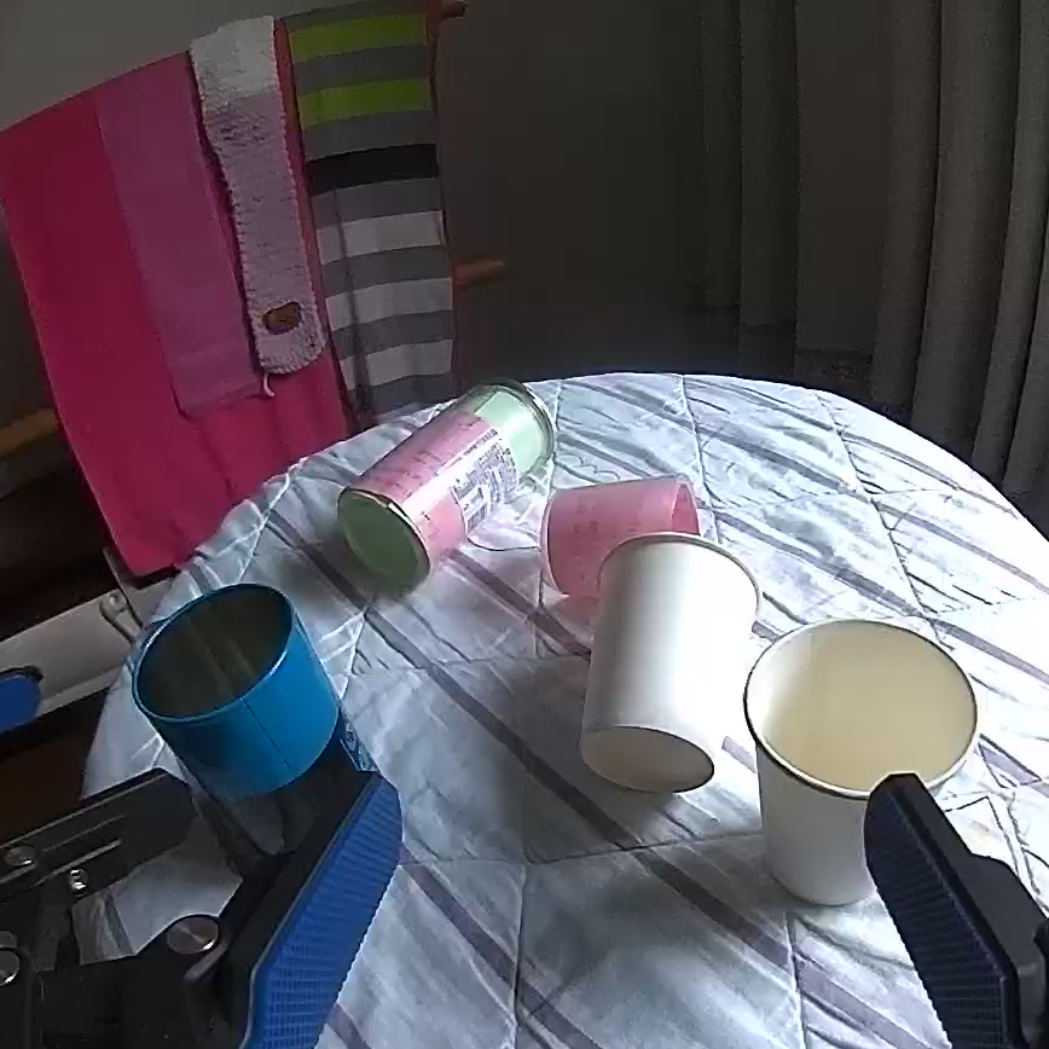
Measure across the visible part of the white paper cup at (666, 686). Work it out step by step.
Real size ~ 10.3 cm
Opposite edges: (653, 789), (686, 534)
Apparent size = sqrt((686 - 653)**2 + (789 - 534)**2) = 257 px
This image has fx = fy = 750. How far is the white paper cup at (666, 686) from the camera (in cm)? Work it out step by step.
Depth = focal length * real size / apparent size = 750 * 10.3 / 257 = 30.1 cm
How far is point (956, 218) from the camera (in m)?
0.737
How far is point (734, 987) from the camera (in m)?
0.228
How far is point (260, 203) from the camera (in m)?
0.880
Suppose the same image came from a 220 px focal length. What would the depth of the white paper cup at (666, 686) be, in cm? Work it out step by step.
Depth = focal length * real size / apparent size = 220 * 10.3 / 257 = 8.8 cm
